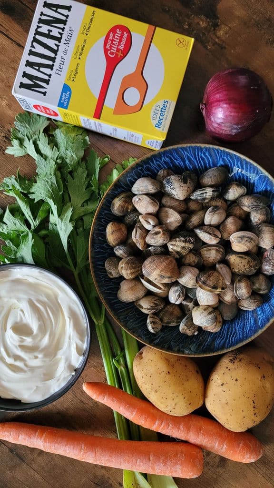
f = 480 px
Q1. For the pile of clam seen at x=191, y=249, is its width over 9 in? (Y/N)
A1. N

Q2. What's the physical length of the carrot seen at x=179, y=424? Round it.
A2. 8 in

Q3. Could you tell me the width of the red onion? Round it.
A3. 3 in

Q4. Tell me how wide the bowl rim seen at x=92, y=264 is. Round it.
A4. 8 in

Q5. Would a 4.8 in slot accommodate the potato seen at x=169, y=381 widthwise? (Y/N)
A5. Y

